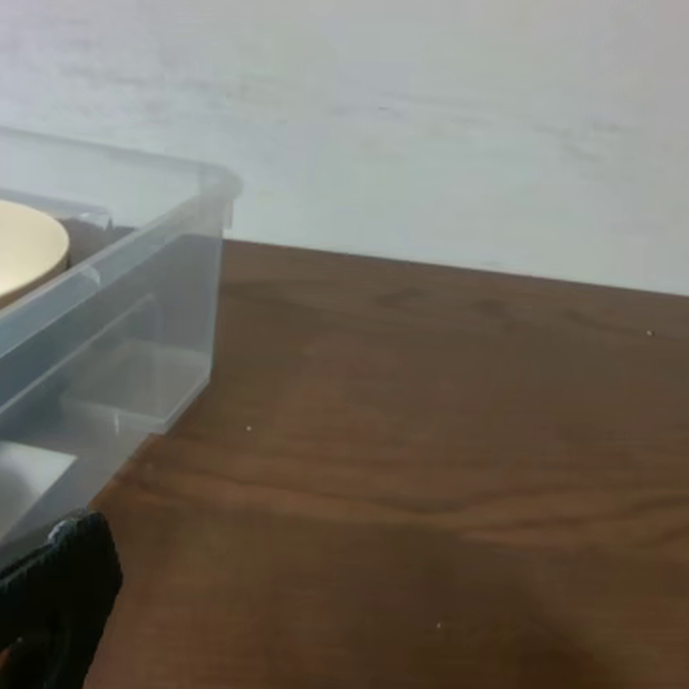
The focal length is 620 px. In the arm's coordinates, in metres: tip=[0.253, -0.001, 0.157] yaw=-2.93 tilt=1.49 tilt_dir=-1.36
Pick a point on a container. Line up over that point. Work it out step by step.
Container: at (33, 402)
Going straight down, the gripper lands: below the picture
Error right in the picture ≈ -0.142 m
Error up in the picture ≈ 0.132 m
Picture right, in the arm's axes = (cos(yaw), sin(yaw)) = (cos(-2.93), sin(-2.93)) = (-0.978, -0.210)
Picture up, in the arm's axes = (-sin(yaw), cos(yaw)) = (0.210, -0.978)
Move = error right · picture right + error up · picture up = -0.142 · (-0.978, -0.210) + 0.132 · (0.210, -0.978) = (0.167, -0.099) m
Target = tip + move = (0.253, -0.001) + (0.167, -0.099) = (0.420, -0.100) m
Distance to move = √(0.167² + (-0.099)²) = 0.194 m
Lined up already (within 0.02 m)? 0.194 ≥ 0.02, so no
